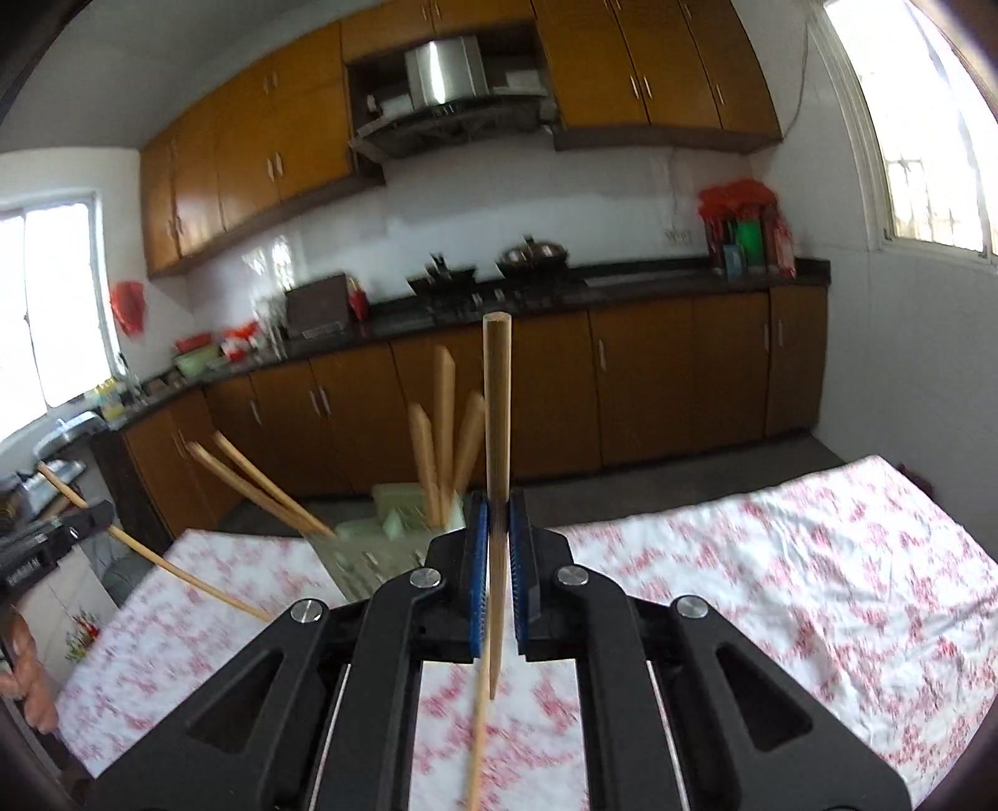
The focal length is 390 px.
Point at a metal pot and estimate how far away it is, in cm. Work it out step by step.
Position in the image: (531, 257)
Opposite edges: (497, 258), (565, 248)
Span in pixels = sqrt((565 - 497)^2 + (258 - 248)^2) = 69 px
Actual span: about 26.9 cm
Distance from the camera = focal length * actual span / span in pixels = 390 * 26.9 / 69 = 152.0 cm
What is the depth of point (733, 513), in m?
0.387
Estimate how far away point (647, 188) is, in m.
1.559
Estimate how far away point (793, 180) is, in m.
1.138
